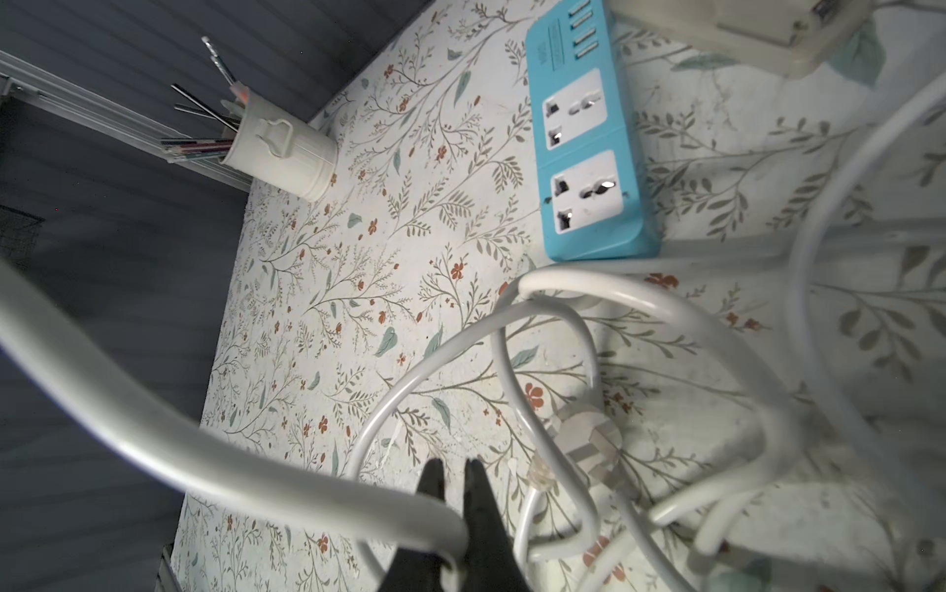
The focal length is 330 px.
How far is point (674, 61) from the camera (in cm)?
18.2
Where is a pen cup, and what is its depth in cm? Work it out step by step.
Pixel: (281, 151)
Opposite edges: (268, 182), (296, 118)
Size in the image = √((296 − 268)² + (182 − 118)²) = 70 px
Physical size ≈ 8.4 cm
Depth = focal length × physical size / size in the image = 330 × 8.4 / 70 = 39.6 cm
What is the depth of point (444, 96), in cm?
31.9
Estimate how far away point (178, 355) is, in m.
0.66
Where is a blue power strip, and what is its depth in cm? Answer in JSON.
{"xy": [599, 223], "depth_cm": 16.1}
